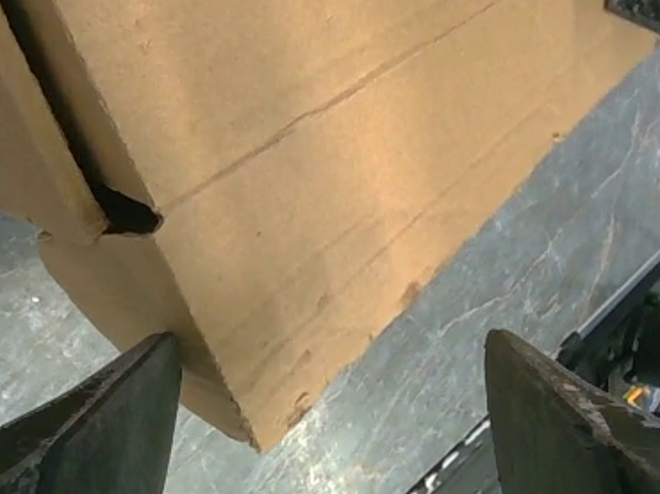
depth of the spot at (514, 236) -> Around 372 millimetres
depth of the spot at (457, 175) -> Around 197 millimetres
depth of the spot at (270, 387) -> Around 152 millimetres
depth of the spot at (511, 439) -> Around 123 millimetres
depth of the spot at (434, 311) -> Around 334 millimetres
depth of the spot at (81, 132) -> Around 128 millimetres
